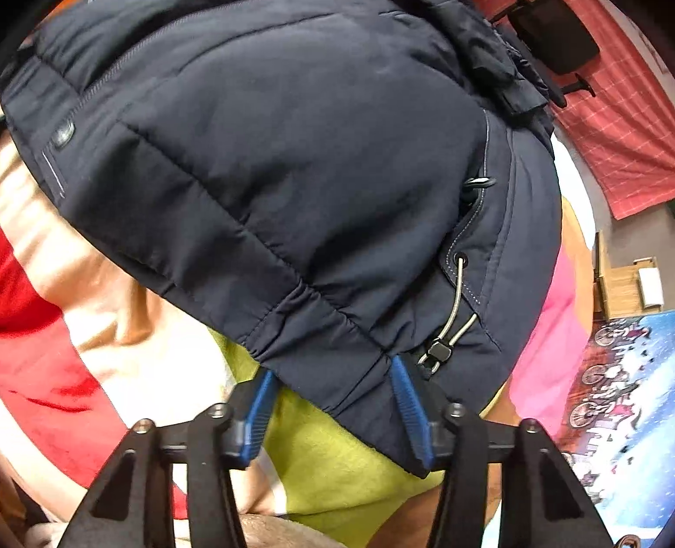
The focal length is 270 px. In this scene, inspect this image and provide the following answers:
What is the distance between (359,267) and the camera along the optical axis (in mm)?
90

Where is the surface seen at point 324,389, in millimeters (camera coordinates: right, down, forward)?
(-5, 41, 89)

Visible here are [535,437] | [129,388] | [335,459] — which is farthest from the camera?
[335,459]

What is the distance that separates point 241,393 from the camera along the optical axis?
7.8 cm

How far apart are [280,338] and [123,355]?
0.225 ft

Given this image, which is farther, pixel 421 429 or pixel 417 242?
pixel 417 242

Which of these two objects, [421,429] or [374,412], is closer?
[421,429]

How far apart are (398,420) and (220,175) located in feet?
0.373

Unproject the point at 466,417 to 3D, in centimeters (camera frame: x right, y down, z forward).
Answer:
(3.8, 4.2, 6.4)

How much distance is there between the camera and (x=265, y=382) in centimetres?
8.4

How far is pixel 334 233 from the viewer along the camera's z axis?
86mm

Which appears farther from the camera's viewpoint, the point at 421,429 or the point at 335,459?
the point at 335,459

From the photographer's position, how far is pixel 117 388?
0.074 m

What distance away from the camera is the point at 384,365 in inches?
3.81

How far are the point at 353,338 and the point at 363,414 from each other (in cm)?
3.3

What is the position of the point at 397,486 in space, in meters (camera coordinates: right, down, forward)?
(0.033, 0.112, 0.106)

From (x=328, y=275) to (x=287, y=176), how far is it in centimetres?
3.5

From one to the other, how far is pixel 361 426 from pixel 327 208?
3.29 inches

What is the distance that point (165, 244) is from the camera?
76mm

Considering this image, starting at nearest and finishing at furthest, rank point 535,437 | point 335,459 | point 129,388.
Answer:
point 535,437, point 129,388, point 335,459

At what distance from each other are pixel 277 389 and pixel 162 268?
0.061 meters

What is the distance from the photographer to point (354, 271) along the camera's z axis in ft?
0.295

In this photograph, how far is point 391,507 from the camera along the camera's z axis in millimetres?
107
